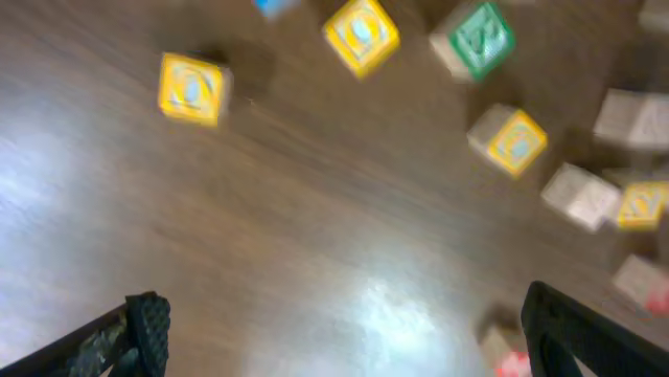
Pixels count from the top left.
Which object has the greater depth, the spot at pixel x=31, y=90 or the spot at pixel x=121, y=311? spot at pixel x=31, y=90
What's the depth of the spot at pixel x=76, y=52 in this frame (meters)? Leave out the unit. 0.201
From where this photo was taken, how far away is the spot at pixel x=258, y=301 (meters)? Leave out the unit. 0.279
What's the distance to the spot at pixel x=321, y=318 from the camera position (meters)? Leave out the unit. 0.291
